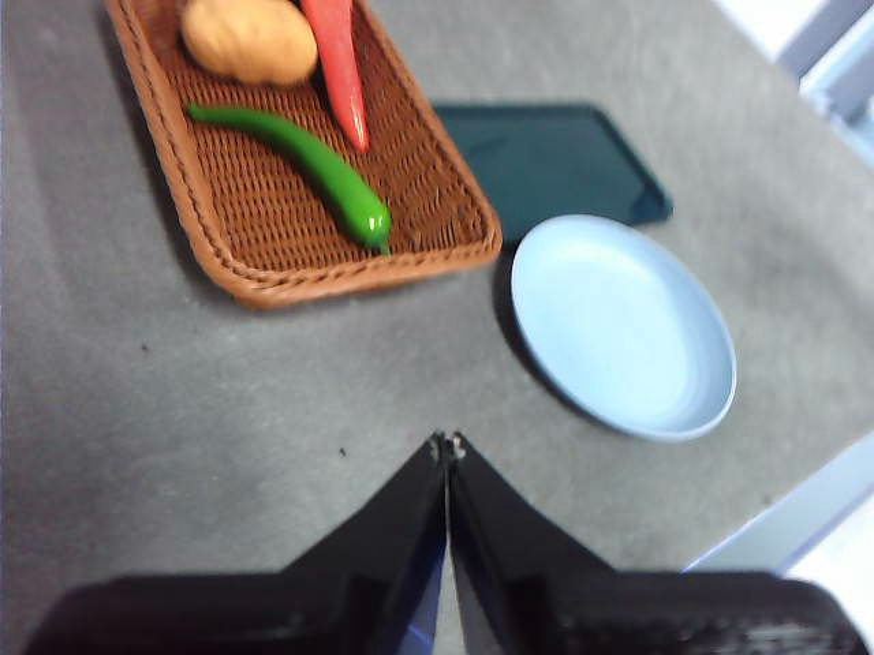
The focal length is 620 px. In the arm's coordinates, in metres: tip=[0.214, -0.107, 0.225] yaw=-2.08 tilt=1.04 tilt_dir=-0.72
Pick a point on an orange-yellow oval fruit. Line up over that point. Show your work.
Orange-yellow oval fruit: pixel (251, 38)
Spot straight below the gripper: (294, 643)
Error right in the picture ≈ -0.091 m
Error up in the picture ≈ 0.360 m
Picture right, in the arm's axes = (cos(yaw), sin(yaw)) = (cos(-2.08), sin(-2.08)) = (-0.487, -0.873)
Picture up, in the arm's axes = (-sin(yaw), cos(yaw)) = (0.873, -0.487)
Move = error right × picture right + error up × picture up = -0.091 × (-0.487, -0.873) + 0.360 × (0.873, -0.487) = (0.359, -0.096) m
Goal = tip + move = (0.214, -0.107) + (0.359, -0.096) = (0.573, -0.203) m
Length of the move = √(0.359² + (-0.096)²) = 0.372 m
Already lined up (within 0.02 m)? 0.372 ≥ 0.02, so no
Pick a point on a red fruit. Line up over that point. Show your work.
Red fruit: pixel (337, 62)
Spot straight below the gripper: (294, 643)
Error right in the picture ≈ -0.032 m, ignoring height (the point only appears right of the landing spot because of the viewpoint)
Error up in the picture ≈ 0.383 m
Picture right, in the arm's axes = (cos(yaw), sin(yaw)) = (cos(-2.08), sin(-2.08)) = (-0.487, -0.873)
Picture up, in the arm's axes = (-sin(yaw), cos(yaw)) = (0.873, -0.487)
Move = error right × picture right + error up × picture up = -0.032 × (-0.487, -0.873) + 0.383 × (0.873, -0.487) = (0.350, -0.159) m
Goal = tip + move = (0.214, -0.107) + (0.350, -0.159) = (0.564, -0.266) m
Length of the move = √(0.350² + (-0.159)²) = 0.384 m
Already lined up (within 0.02 m)? 0.384 ≥ 0.02, so no
